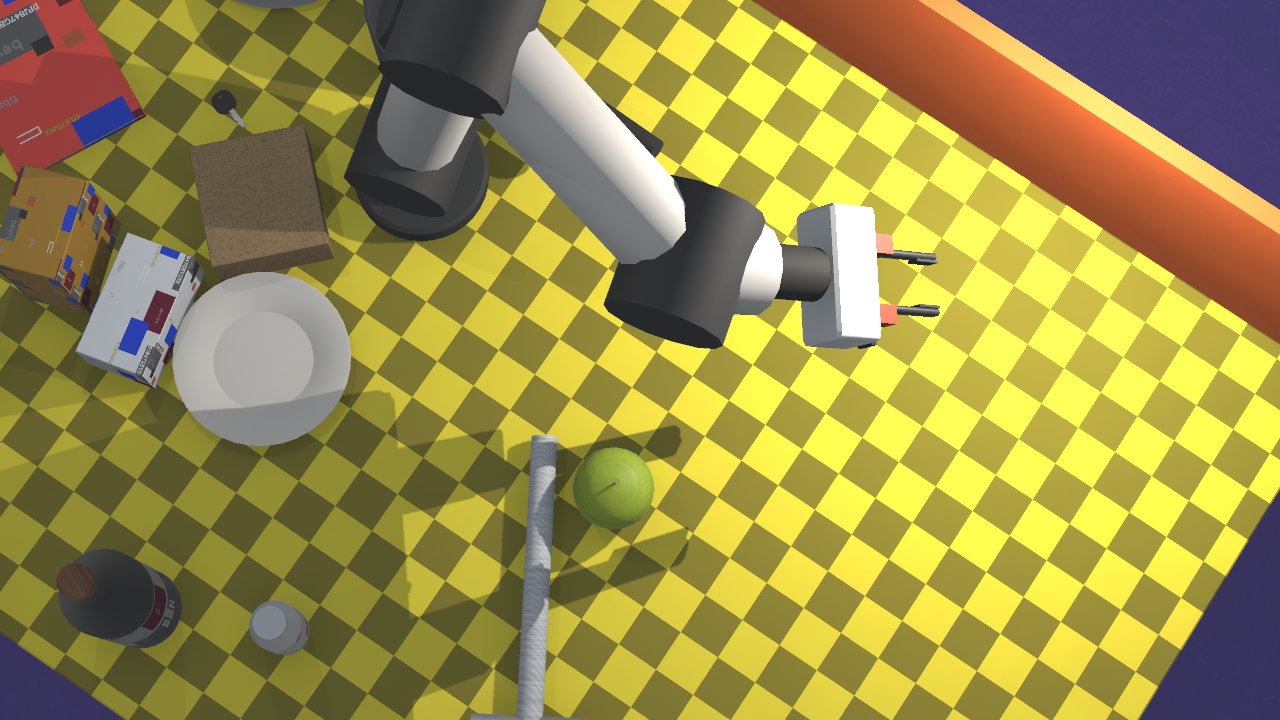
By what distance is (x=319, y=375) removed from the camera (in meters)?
2.095

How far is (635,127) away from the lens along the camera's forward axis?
6.692 feet

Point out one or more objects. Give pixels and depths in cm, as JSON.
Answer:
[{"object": "key", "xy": [226, 105], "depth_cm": 214.5}, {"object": "box", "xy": [140, 310], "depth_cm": 203.8}]

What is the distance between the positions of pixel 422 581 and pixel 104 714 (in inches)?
33.59

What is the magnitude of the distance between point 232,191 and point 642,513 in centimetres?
49.9

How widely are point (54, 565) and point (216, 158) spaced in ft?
1.371

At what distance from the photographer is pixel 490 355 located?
83.24 inches

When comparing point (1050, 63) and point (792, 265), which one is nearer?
point (792, 265)

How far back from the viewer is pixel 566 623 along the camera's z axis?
2.069 m

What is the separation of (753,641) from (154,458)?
603 mm

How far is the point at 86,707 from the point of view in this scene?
8.994ft

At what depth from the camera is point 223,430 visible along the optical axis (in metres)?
2.074

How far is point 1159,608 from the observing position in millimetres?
2098

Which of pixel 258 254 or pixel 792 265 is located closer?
pixel 792 265

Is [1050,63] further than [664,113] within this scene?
No

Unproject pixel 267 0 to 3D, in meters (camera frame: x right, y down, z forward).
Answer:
(-0.371, -0.358, 2.151)

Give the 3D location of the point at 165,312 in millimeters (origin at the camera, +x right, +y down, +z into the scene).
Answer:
(-448, -45, 2039)

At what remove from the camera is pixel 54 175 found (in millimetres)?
1966
